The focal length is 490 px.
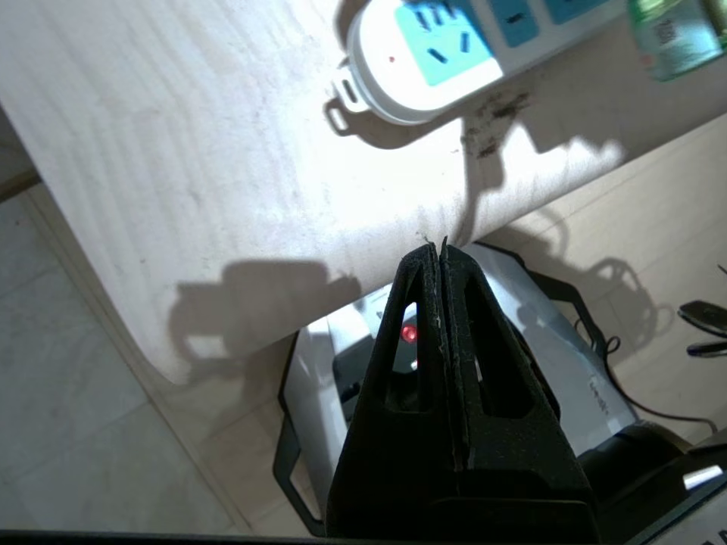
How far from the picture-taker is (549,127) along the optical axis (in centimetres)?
27.3

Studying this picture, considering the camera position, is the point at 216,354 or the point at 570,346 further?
the point at 570,346

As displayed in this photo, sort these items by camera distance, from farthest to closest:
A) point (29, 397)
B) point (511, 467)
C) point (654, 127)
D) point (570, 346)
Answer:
point (29, 397)
point (570, 346)
point (654, 127)
point (511, 467)

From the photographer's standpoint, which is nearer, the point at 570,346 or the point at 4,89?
the point at 4,89

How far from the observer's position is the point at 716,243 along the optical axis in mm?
1064

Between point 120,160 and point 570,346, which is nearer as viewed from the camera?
point 120,160

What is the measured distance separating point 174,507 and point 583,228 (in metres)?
0.995

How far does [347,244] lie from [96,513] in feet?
3.173

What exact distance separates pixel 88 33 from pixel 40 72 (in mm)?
28

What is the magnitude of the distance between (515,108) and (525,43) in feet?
0.128

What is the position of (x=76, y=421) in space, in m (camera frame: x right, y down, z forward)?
(-0.523, 0.273, 0.938)

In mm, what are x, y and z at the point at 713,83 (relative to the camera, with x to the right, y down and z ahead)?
(210, -113, 286)

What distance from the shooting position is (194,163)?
0.250 metres

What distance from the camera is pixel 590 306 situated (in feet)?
3.407

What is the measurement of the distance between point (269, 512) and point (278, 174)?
0.938 meters

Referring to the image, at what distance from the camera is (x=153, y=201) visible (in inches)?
9.78

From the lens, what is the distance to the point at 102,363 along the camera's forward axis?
936mm

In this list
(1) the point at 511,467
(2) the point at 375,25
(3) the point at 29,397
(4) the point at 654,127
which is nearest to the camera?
(1) the point at 511,467

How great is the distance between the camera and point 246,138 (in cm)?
25.3

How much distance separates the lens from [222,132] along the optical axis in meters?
0.252

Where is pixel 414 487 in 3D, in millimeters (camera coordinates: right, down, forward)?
(7, 31, 70)

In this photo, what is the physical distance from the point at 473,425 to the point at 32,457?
3.598 feet

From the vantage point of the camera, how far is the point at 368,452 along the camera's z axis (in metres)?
0.075
